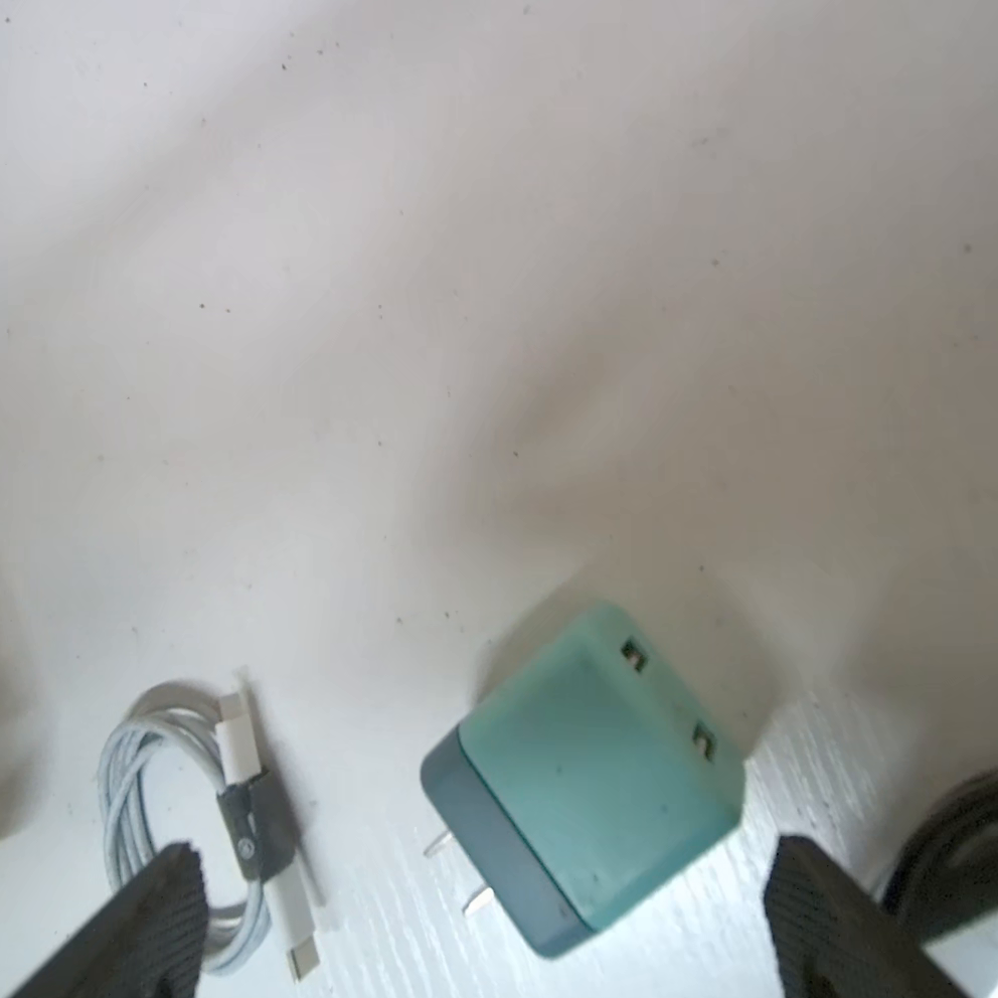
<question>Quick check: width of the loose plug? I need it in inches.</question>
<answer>2.0</answer>
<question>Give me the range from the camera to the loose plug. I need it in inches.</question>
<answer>4.7</answer>
